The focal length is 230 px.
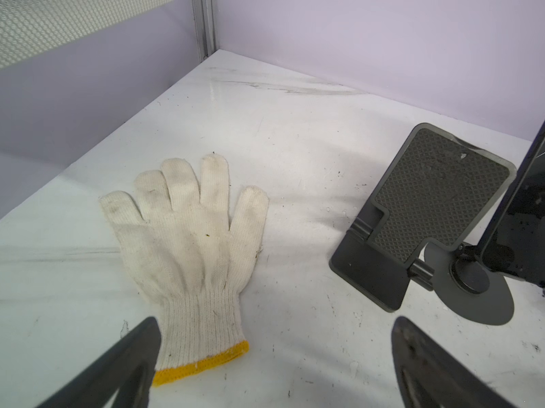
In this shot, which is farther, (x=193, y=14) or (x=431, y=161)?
(x=193, y=14)

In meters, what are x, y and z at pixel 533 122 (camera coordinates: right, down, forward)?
(0.459, -0.135, 0.387)

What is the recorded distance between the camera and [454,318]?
8.03 inches

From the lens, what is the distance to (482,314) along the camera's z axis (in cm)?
20.6

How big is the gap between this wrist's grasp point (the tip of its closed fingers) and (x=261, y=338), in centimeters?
10.3

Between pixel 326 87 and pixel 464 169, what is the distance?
1.052 ft

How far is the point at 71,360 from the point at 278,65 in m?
0.521

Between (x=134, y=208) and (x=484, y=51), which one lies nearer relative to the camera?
(x=134, y=208)

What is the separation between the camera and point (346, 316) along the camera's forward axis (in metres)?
0.198

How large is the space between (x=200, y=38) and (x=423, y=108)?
0.472 metres

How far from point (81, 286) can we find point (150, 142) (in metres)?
0.175

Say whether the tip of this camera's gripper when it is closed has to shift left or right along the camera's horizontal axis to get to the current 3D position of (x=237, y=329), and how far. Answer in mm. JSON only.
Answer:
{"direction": "left", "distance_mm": 30}

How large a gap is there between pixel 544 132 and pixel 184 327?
10.98 inches

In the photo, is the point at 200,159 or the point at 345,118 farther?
the point at 345,118

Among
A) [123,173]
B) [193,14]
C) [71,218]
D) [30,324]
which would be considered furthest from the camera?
[193,14]

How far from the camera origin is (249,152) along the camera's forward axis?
1.000ft

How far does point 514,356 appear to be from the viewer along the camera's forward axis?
0.622 feet

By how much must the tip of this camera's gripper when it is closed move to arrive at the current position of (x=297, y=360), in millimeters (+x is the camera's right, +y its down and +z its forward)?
(16, 64, 82)

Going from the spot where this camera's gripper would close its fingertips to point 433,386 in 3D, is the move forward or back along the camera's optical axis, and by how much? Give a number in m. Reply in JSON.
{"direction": "back", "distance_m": 0.024}

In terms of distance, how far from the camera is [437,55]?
374 millimetres

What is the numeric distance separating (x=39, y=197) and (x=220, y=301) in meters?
0.220

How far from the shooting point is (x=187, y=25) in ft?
1.456

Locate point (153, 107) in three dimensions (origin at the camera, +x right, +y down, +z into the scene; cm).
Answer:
(-17.5, -13.3, 34.3)

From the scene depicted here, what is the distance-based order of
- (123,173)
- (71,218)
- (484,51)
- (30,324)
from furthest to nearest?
(484,51) > (123,173) > (71,218) > (30,324)

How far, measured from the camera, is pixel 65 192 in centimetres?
24.9

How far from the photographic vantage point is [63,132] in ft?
0.983

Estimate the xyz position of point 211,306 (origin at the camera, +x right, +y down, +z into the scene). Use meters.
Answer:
(-0.049, 0.077, 0.188)
